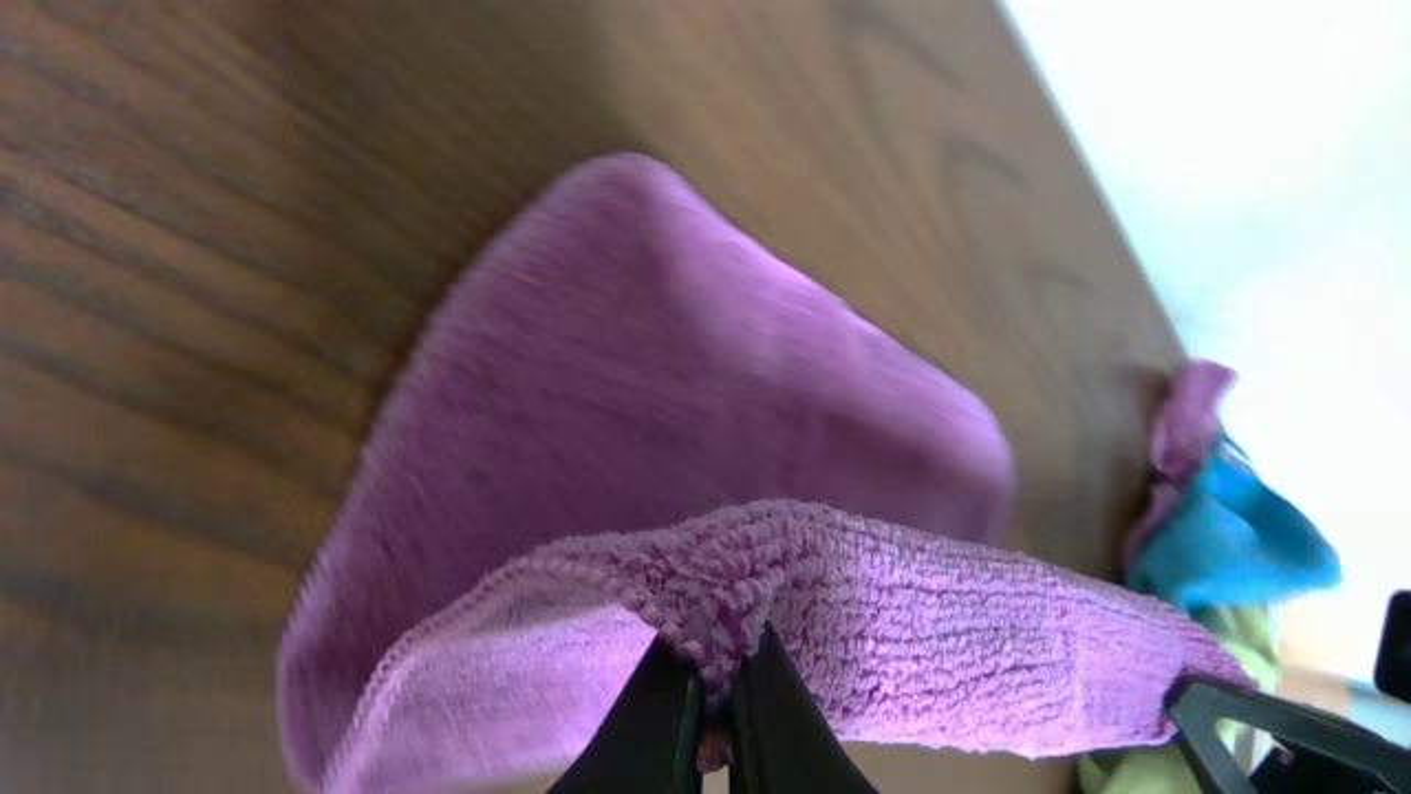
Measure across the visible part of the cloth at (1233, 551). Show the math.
Actual span ~ 9.8 cm
Endpoints: (1176, 511), (1293, 594)
Span in pixels = sqrt((1293 - 1176)**2 + (594 - 511)**2) = 143 px
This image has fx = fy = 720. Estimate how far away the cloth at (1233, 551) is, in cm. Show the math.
Depth = focal length * actual span / span in pixels = 720 * 9.8 / 143 = 49.3 cm
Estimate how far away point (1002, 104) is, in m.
0.37
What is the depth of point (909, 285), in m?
0.31
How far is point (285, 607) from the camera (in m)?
0.14
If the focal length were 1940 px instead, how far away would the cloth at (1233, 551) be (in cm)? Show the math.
Depth = focal length * actual span / span in pixels = 1940 * 9.8 / 143 = 133.0 cm
